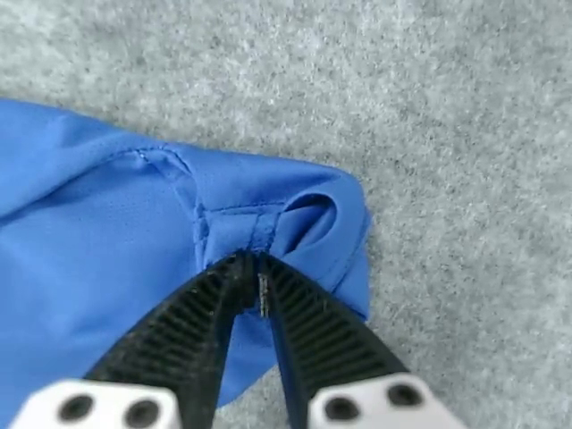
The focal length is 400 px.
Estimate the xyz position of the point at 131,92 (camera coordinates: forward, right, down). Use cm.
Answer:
(12.9, -4.7, -3.7)

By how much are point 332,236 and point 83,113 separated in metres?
0.09

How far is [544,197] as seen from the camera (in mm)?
162

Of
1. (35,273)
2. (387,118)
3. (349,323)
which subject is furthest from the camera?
(387,118)

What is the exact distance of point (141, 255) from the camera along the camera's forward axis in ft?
0.42

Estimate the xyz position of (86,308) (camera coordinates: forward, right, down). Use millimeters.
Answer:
(124, -59, 30)

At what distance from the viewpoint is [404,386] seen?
7.8 cm

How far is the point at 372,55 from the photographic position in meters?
0.14

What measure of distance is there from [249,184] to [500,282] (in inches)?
4.34

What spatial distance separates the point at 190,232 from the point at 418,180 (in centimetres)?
8.5

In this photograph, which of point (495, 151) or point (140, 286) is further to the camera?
point (495, 151)

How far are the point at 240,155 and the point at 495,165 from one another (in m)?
0.10

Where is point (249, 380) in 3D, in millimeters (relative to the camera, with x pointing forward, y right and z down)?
(138, -11, 58)

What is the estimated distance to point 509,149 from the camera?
0.512ft

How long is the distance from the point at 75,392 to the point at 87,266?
0.187ft

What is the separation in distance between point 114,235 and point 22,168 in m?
0.03

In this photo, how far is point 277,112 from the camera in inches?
5.45

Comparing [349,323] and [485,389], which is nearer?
[349,323]

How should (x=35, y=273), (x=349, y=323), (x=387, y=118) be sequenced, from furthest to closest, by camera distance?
(x=387, y=118) → (x=35, y=273) → (x=349, y=323)

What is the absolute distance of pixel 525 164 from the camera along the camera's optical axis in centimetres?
15.8

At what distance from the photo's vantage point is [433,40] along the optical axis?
0.476 ft

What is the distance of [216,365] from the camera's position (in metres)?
0.10

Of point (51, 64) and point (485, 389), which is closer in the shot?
point (51, 64)
